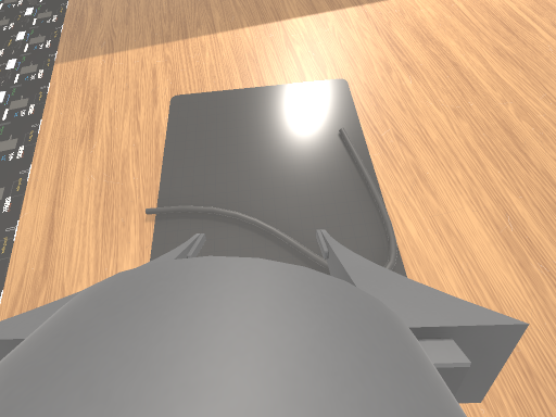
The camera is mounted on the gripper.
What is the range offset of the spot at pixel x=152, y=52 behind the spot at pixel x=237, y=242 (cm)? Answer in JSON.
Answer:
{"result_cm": 10.8}
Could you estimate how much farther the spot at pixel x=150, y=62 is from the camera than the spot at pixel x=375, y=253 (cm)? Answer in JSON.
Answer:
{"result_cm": 10.9}
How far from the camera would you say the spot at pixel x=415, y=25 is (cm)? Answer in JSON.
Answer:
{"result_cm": 30.8}
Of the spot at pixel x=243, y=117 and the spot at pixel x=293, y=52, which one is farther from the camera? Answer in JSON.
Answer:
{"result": "spot at pixel x=293, y=52"}
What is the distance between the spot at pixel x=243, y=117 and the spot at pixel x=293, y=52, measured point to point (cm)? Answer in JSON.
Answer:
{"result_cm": 13.2}
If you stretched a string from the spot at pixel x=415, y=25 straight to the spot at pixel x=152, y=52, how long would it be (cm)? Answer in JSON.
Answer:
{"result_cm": 38.2}
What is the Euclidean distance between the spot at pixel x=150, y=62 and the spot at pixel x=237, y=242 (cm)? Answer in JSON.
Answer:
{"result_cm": 29.4}
